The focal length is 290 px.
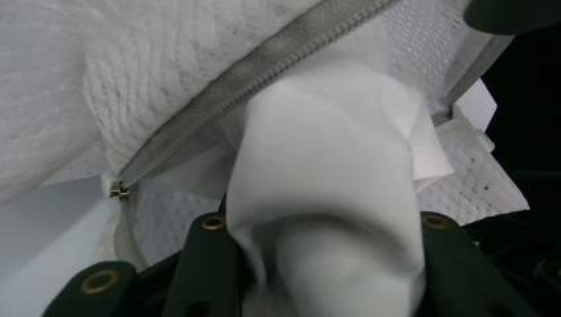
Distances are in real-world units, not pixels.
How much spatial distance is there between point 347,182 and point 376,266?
19mm

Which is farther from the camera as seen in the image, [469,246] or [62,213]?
[62,213]

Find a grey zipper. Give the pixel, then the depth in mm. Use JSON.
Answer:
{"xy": [265, 79], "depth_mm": 68}

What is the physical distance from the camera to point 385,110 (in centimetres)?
7.0

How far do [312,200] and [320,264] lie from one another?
1.4 centimetres

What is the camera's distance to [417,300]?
0.060 metres

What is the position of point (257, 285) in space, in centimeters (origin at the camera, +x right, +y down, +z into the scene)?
(-0.6, 3.2, 7.2)

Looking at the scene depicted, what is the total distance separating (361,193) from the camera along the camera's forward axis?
60mm

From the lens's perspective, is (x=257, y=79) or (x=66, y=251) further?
(x=66, y=251)

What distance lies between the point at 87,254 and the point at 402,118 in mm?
139

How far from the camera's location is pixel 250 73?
0.068m

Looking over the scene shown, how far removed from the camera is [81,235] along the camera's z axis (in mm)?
128

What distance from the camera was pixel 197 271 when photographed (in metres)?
0.061

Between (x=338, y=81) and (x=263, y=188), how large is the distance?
0.101ft

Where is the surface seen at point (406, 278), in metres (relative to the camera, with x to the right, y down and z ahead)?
(0.026, 0.025, 0.060)

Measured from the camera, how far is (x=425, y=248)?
64 mm

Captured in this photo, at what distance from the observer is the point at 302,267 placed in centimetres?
6.2

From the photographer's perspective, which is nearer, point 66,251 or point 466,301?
point 466,301
